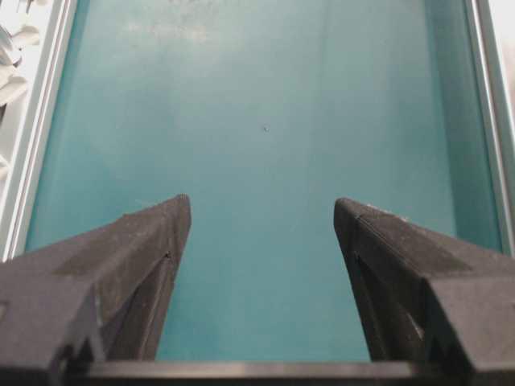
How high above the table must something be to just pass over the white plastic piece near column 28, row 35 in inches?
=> 1.4in
